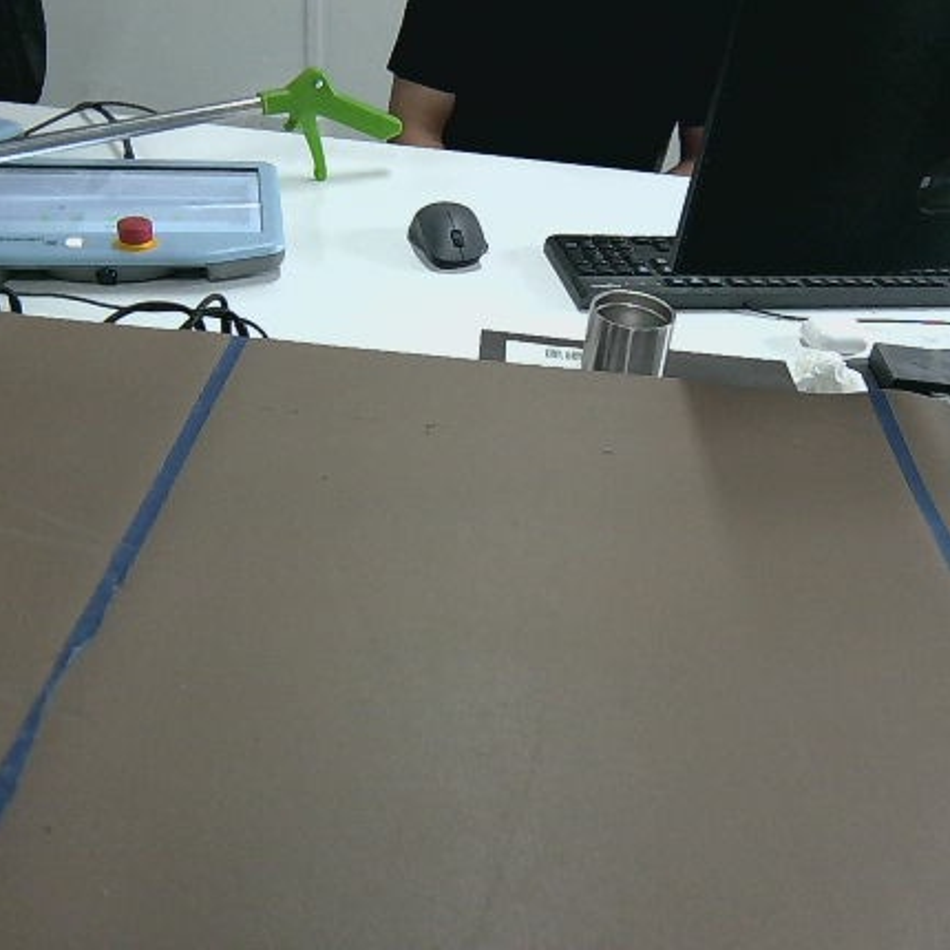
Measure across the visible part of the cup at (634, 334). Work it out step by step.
Actual size ≈ 5.2 cm
Opposite edges: (588, 327), (667, 339)
Size in the image = √((667 - 588)² + (339 - 327)²) = 80 px
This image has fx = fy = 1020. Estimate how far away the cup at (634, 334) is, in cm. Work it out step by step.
Distance from the camera = focal length × actual size / size in the image = 1020 × 5.2 / 80 = 66.3 cm
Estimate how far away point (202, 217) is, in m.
0.936
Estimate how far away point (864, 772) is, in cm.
39.7
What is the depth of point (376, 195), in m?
1.110
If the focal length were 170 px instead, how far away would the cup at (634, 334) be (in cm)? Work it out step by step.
Distance from the camera = focal length × actual size / size in the image = 170 × 5.2 / 80 = 11.1 cm
